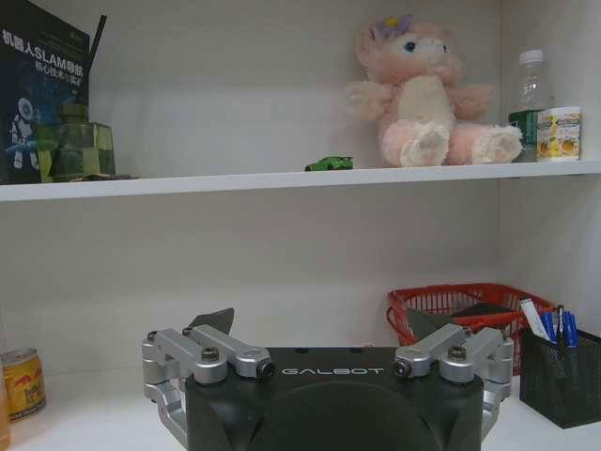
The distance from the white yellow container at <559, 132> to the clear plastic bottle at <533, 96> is 8.3 centimetres.
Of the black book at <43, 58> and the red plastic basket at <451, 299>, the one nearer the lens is the black book.
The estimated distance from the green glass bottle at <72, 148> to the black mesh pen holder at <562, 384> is 75.6 centimetres.
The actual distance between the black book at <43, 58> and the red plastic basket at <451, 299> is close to 82.1 centimetres.
